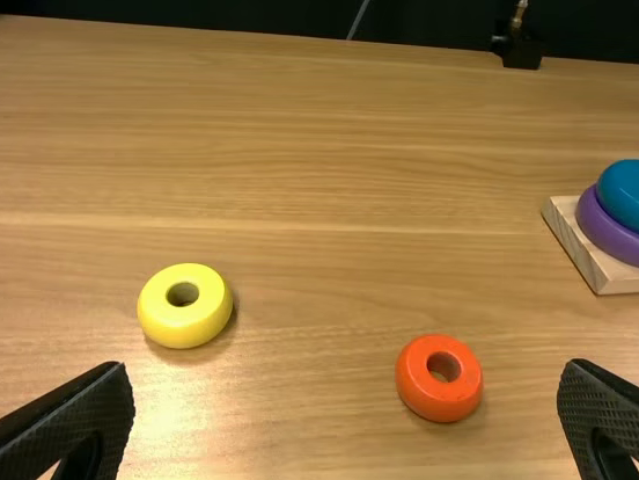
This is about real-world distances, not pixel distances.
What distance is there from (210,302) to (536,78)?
1.603 ft

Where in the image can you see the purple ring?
(615, 237)

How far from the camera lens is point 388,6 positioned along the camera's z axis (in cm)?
58.1

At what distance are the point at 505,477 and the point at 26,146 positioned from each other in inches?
15.35

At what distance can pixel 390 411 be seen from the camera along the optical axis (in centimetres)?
22.0

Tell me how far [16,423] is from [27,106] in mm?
418

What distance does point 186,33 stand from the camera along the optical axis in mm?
542

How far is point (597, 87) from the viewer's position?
0.53m

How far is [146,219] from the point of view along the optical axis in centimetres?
30.7

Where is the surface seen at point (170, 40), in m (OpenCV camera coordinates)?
(-0.171, -0.231, 0.524)

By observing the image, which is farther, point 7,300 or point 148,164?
point 148,164

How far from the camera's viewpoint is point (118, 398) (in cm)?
8.0

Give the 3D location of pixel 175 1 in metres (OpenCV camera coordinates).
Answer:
(-0.175, -0.290, 0.551)

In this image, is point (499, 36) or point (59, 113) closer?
point (59, 113)

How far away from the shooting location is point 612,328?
265 mm

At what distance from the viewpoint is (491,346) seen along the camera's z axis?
0.25 meters

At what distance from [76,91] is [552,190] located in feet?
1.42

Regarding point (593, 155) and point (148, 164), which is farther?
point (593, 155)

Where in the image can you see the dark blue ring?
[631, 193]
